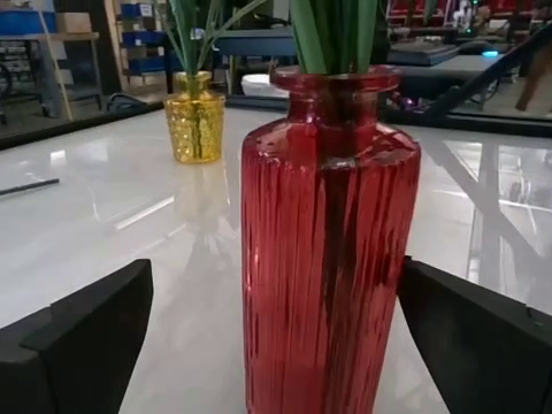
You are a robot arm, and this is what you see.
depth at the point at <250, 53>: 1.060 m
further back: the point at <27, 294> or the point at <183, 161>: the point at <183, 161>
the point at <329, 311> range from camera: 0.096 m
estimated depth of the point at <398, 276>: 0.103 m
